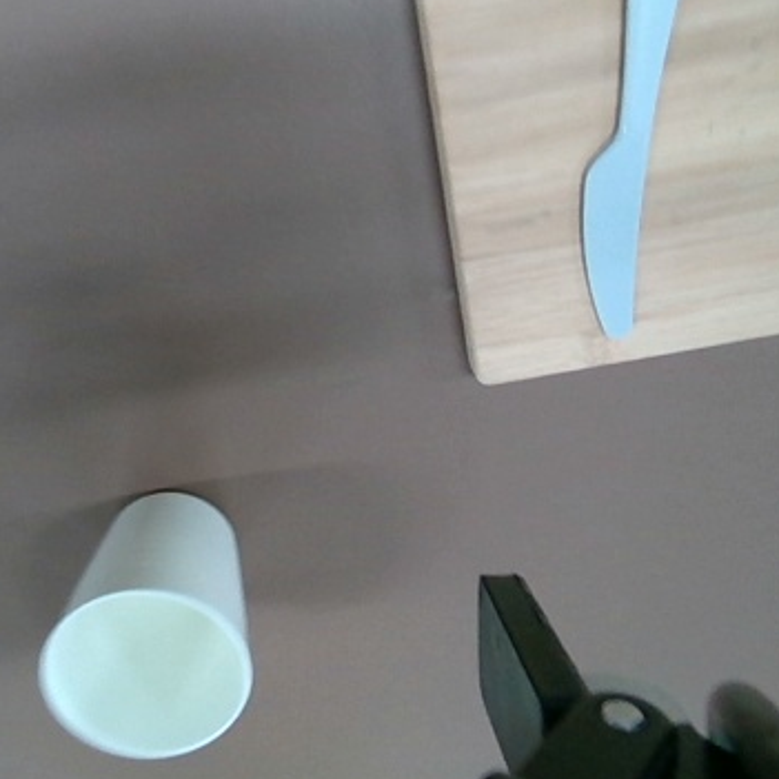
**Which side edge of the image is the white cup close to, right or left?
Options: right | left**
left

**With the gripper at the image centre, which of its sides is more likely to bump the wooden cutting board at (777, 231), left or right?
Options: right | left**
right

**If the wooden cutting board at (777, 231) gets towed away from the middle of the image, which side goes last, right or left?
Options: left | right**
left

